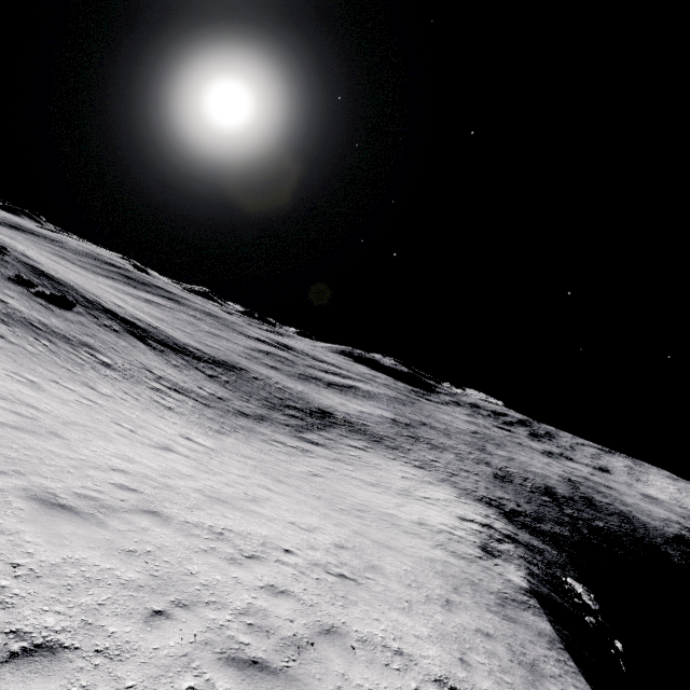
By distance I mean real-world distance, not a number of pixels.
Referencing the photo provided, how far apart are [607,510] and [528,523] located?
26490 millimetres

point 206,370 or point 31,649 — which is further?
point 206,370

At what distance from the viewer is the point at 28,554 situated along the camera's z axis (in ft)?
14.3

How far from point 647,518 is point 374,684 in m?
67.9

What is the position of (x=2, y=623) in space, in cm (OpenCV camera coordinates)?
(-331, 269, 333)

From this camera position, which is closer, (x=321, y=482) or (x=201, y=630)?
(x=201, y=630)

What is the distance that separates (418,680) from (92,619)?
4813 mm

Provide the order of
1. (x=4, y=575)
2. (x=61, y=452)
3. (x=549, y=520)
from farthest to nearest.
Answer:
(x=549, y=520) → (x=61, y=452) → (x=4, y=575)

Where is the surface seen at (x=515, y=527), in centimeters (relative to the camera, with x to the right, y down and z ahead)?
(1402, 1499, 2830)

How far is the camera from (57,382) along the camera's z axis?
46.8 feet

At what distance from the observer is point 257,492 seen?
476 inches

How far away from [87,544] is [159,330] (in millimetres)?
41783

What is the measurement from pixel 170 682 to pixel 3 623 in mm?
1710

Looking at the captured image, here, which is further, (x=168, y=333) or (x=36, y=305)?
(x=168, y=333)

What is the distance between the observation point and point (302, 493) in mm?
14914

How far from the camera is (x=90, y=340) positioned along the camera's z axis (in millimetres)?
25219

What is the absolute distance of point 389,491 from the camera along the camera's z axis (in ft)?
74.3

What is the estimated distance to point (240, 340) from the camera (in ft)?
258

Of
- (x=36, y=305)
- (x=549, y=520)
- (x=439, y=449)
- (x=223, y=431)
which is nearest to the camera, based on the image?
(x=223, y=431)

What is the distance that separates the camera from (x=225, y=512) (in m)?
8.89

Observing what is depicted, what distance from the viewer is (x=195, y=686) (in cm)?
361

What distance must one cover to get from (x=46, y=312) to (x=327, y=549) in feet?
89.9

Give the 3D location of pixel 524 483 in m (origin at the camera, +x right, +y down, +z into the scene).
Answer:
(24.26, 18.72, 46.62)
